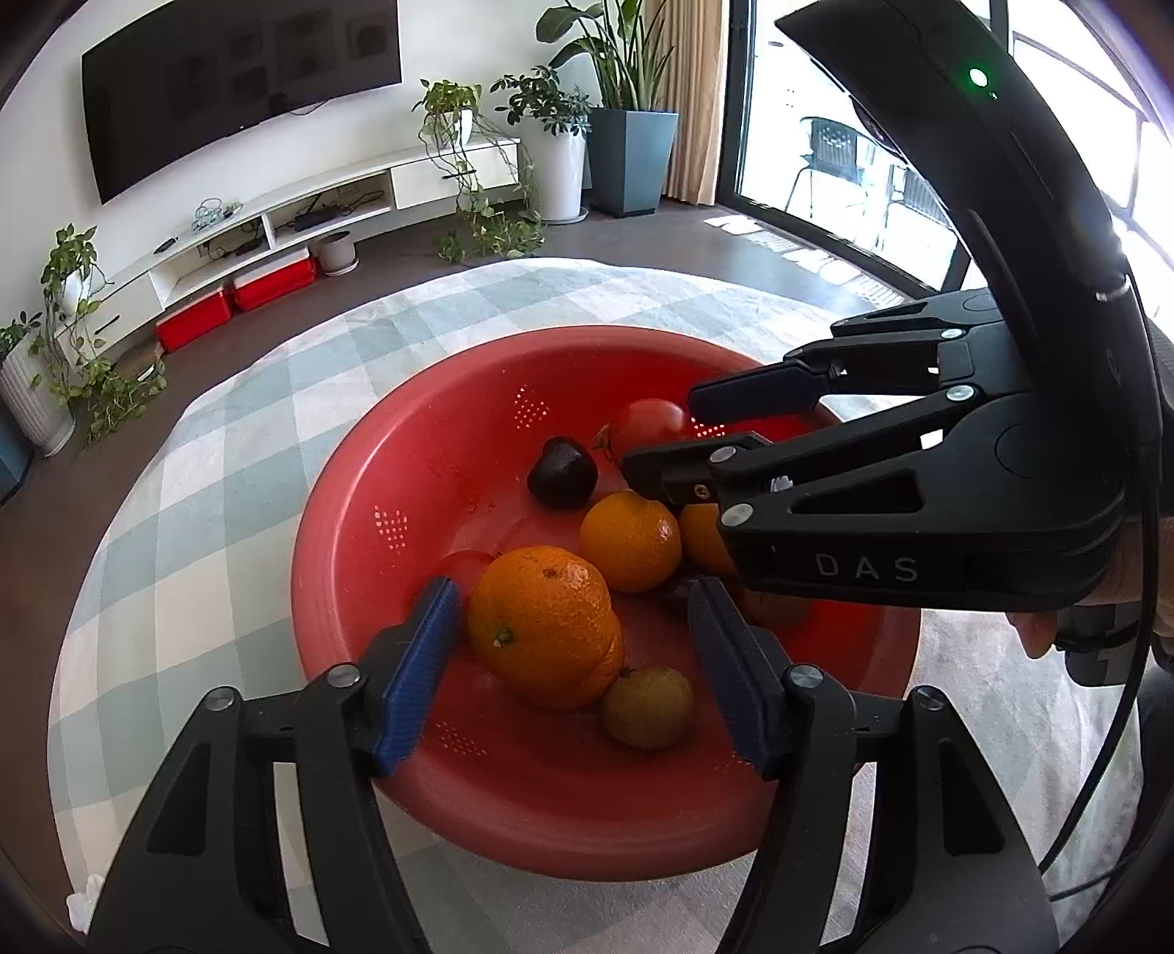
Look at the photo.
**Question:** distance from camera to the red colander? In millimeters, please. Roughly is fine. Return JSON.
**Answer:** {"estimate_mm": 132}

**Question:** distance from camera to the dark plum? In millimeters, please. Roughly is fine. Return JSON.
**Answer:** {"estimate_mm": 190}

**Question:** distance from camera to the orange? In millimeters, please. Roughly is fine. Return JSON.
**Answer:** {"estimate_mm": 105}

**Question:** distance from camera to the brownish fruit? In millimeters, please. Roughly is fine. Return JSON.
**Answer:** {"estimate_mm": 121}

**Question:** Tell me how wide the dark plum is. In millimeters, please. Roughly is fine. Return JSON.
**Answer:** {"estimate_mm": 28}

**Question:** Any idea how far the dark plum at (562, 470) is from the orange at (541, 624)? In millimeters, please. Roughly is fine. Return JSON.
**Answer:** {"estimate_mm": 92}

